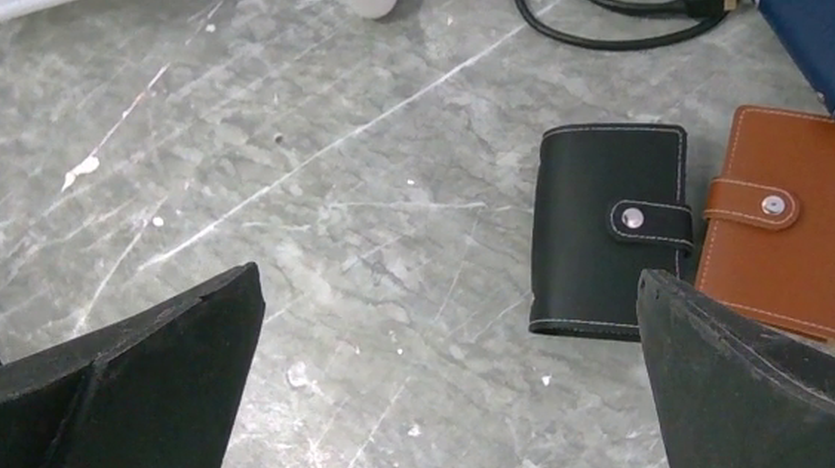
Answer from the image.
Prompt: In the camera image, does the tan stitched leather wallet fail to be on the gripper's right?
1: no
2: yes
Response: 1

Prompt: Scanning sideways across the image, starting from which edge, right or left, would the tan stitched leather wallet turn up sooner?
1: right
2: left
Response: 1

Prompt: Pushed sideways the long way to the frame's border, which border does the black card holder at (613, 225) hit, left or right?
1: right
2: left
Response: 2

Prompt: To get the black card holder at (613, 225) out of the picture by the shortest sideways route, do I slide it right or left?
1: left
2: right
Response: 2

